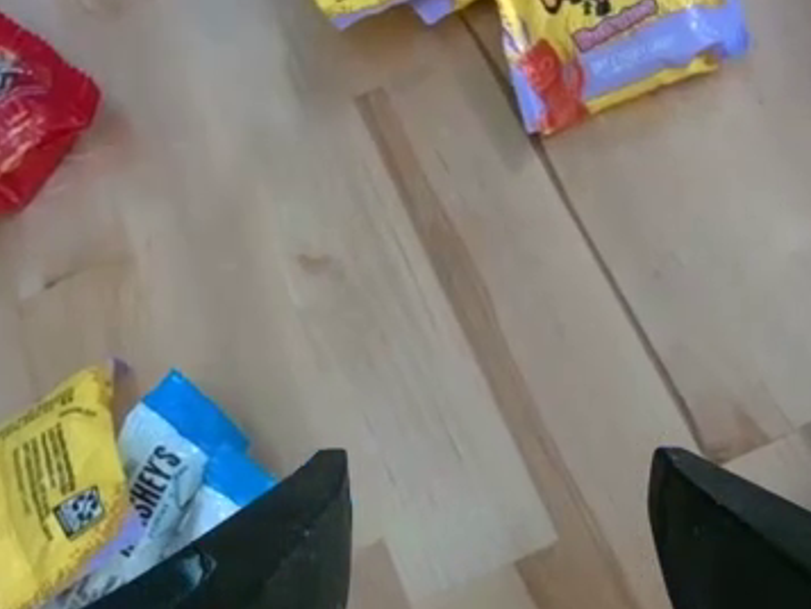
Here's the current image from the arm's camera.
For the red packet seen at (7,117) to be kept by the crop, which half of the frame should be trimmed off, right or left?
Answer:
Right
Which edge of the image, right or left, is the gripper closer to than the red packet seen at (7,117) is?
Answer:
Right
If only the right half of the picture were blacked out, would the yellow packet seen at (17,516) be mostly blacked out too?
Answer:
No
